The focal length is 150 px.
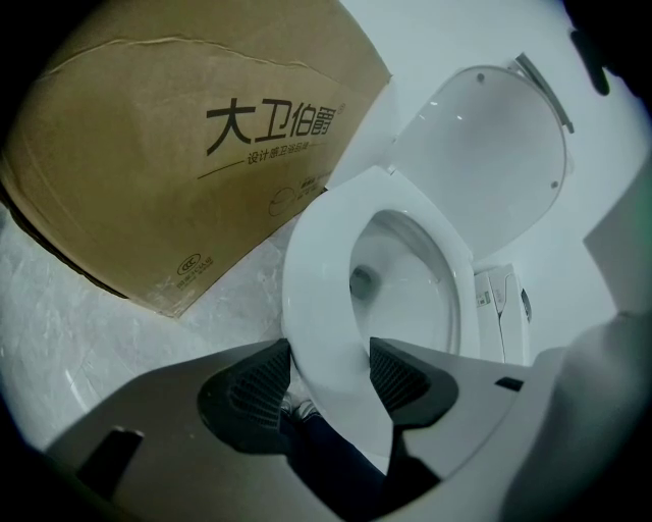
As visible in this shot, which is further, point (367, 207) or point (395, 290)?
point (395, 290)

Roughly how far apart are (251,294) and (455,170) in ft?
2.10

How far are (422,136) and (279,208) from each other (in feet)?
1.46

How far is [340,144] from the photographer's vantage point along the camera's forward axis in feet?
1.64

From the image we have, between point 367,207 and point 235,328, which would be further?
point 235,328

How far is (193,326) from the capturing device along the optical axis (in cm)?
33.9

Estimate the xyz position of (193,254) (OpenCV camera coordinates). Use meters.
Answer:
(-0.279, -0.016, 0.259)

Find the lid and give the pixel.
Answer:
(478, 153)

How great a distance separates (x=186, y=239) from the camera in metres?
0.22

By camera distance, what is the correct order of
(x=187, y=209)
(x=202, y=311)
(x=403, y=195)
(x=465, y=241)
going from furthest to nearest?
(x=202, y=311), (x=465, y=241), (x=403, y=195), (x=187, y=209)

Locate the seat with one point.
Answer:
(306, 265)

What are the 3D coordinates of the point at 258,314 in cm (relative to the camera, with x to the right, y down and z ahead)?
(-22.0, 16.7, 45.0)

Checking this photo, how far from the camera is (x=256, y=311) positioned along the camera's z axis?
0.45m

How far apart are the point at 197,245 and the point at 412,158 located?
483 mm

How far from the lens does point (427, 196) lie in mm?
301

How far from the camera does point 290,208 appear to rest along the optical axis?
1.882ft

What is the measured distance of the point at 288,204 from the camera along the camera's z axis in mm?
532

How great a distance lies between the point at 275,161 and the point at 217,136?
0.536 feet

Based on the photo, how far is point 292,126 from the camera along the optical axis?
9.94 inches
